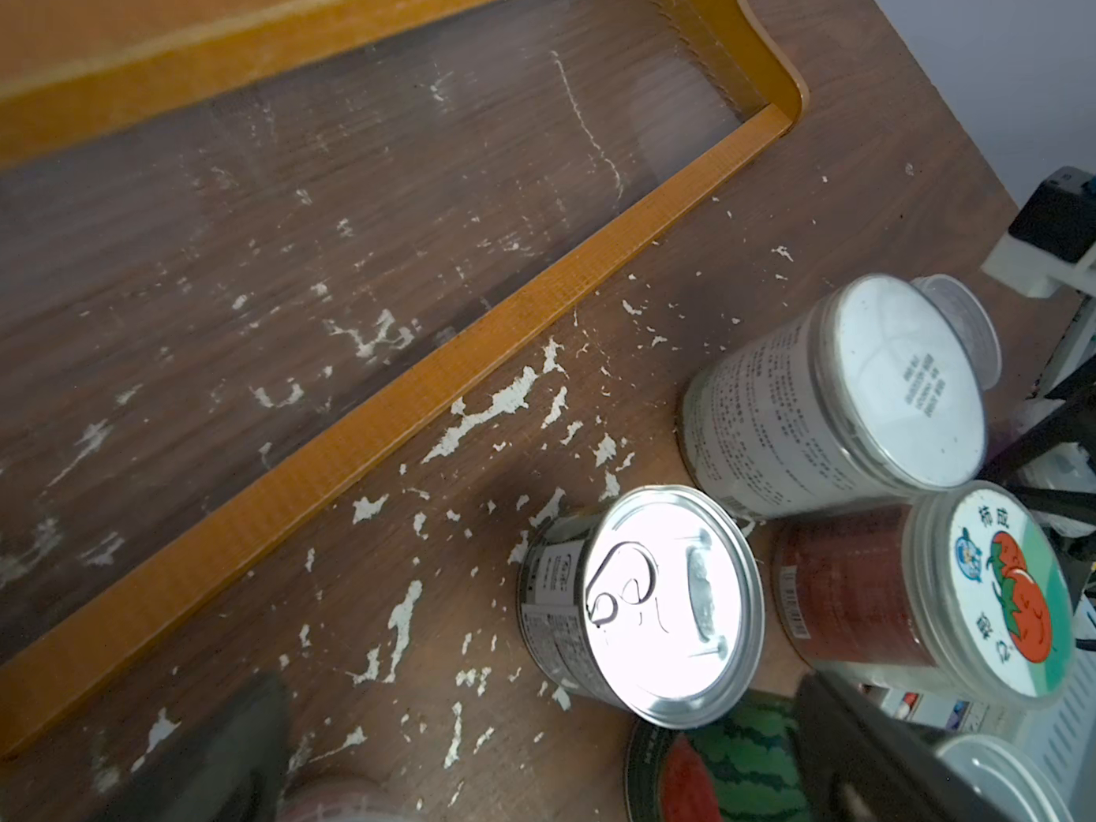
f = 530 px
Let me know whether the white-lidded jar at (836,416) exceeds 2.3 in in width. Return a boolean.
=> true
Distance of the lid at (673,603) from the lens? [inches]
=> 7.2
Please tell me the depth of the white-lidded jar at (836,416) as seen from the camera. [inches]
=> 7.9
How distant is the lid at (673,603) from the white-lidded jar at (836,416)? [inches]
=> 3.6
